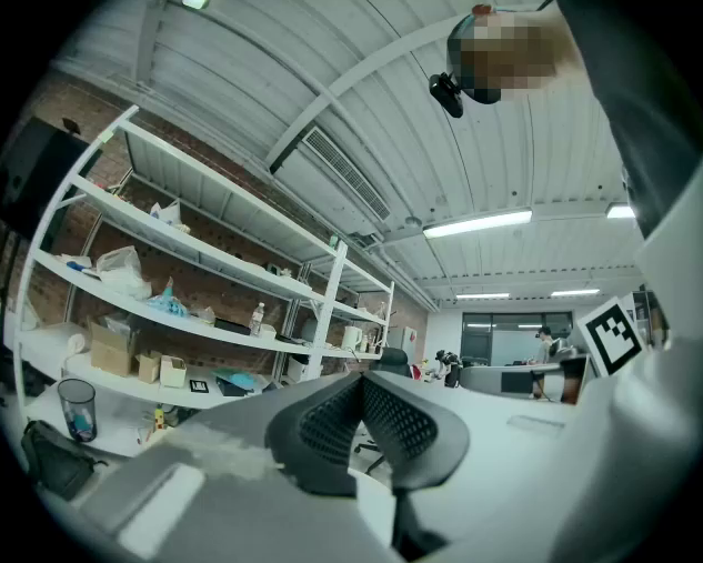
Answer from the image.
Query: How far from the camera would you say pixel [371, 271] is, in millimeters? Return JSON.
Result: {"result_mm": 2927}
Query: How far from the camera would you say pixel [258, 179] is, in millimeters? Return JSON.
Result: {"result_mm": 1537}
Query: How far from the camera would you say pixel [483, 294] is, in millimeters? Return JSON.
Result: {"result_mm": 2972}
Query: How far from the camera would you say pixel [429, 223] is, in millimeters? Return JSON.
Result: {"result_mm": 2121}
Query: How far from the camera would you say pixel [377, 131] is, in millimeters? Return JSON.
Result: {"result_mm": 1215}
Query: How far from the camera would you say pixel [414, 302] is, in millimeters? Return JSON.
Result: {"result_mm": 4199}
